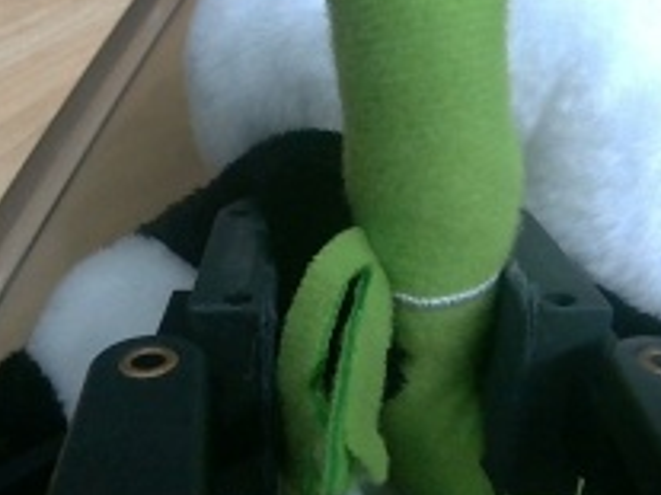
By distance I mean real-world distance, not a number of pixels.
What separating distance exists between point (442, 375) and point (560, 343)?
16 mm

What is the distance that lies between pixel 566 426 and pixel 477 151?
3.4cm

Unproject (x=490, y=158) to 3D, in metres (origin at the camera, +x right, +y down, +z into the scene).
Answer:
(0.018, -0.010, 0.077)

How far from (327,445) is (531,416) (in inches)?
0.95

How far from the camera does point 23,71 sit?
29.7cm

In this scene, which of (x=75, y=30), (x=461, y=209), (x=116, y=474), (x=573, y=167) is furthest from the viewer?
(x=75, y=30)

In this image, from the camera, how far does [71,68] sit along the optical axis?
0.984 feet

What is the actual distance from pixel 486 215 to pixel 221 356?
3.4 cm

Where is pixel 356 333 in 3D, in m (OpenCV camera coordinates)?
(0.003, 0.010, 0.079)

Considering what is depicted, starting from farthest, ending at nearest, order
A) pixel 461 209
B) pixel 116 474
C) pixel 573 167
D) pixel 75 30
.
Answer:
pixel 75 30, pixel 573 167, pixel 461 209, pixel 116 474

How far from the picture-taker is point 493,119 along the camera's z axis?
76mm

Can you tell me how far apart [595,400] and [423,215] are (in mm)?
27

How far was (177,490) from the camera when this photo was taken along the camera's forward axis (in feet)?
0.186

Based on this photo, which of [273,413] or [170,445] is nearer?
[170,445]

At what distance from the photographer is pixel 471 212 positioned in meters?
0.079

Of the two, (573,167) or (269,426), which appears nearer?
(269,426)

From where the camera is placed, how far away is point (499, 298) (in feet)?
0.284

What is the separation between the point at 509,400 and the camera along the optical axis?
0.083 metres

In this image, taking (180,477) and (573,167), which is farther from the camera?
(573,167)

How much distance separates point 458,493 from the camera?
9.1 cm

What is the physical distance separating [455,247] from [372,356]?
16 mm

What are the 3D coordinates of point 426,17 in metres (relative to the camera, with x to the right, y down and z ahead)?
(0.009, -0.023, 0.069)

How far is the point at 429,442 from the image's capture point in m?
0.091
